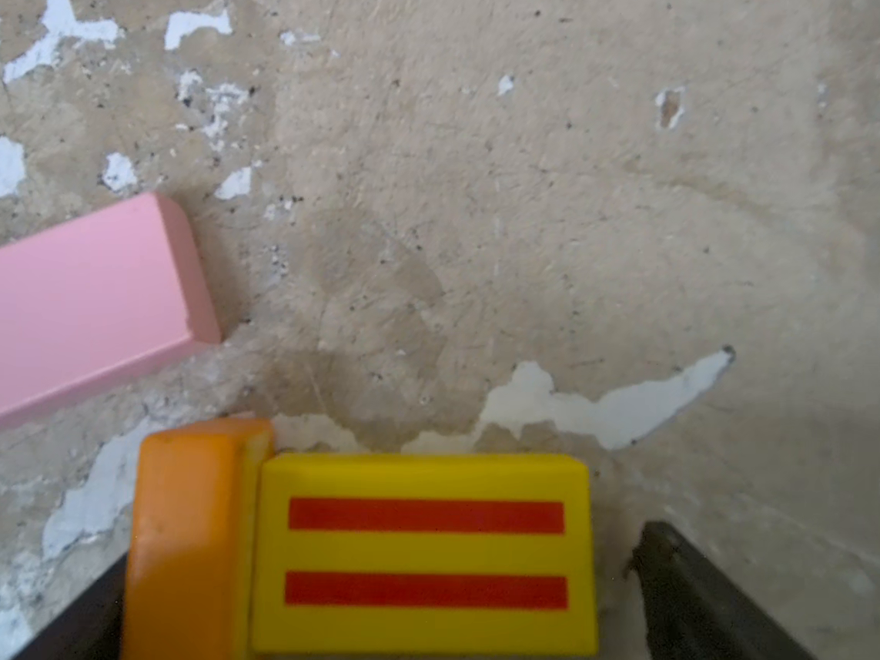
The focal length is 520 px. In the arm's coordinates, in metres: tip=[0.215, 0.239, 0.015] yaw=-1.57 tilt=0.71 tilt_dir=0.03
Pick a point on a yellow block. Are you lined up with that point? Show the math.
Yellow block: at (413, 553)
Going straight down, the gripper lands at: (403, 556)
Gap right in the picture ≈ 0.002 m
Gap up in the picture ≈ 0.004 m
Picture right, in the arm's axes = (cos(yaw), sin(yaw)) = (cos(-1.57), sin(-1.57)) = (0.001, -1.000)
Picture up, in the arm's axes = (-sin(yaw), cos(yaw)) = (1.000, 0.001)
Move = gap right * picture right + gap up * picture up = 0.002 * (0.001, -1.000) + 0.004 * (1.000, 0.001) = (0.004, -0.002) m
Target = tip + move = (0.215, 0.239) + (0.004, -0.002) = (0.219, 0.237) m
Length of the move = sqrt(0.004^2 + (-0.002)^2) = 0.004 m
Lined up (within 0.02 m)? 0.004 < 0.02, so yes
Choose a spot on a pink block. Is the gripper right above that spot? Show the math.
Pink block: at (74, 309)
Going straight down, the gripper lands at: (403, 556)
Gap right in the picture ≈ -0.060 m
Gap up in the picture ≈ 0.041 m
Picture right, in the arm's axes = (cos(yaw), sin(yaw)) = (cos(-1.57), sin(-1.57)) = (0.001, -1.000)
Picture up, in the arm's axes = (-sin(yaw), cos(yaw)) = (1.000, 0.001)
Move = gap right * picture right + gap up * picture up = -0.060 * (0.001, -1.000) + 0.041 * (1.000, 0.001) = (0.041, 0.060) m
Target = tip + move = (0.215, 0.239) + (0.041, 0.060) = (0.256, 0.299) m
Length of the move = sqrt(0.041^2 + 0.060^2) = 0.073 m
Lined up (within 0.02 m)? 0.073 >= 0.02, so no
